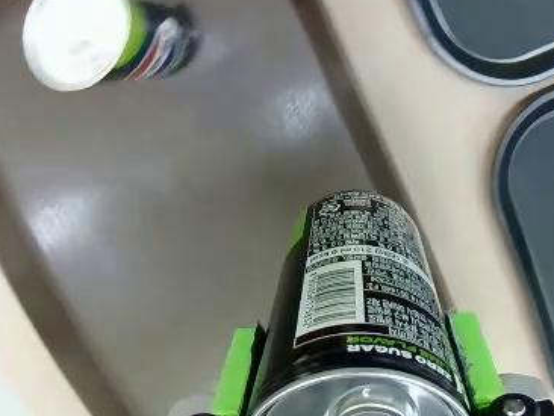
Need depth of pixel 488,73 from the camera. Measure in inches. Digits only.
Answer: 12.3
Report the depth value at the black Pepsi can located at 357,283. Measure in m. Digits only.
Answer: 0.136
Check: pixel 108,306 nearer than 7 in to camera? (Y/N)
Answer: N.
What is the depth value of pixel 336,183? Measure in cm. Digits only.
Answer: 34.4
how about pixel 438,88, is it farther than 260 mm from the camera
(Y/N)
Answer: Y.
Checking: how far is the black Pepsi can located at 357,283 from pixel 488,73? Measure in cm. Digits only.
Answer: 23.0
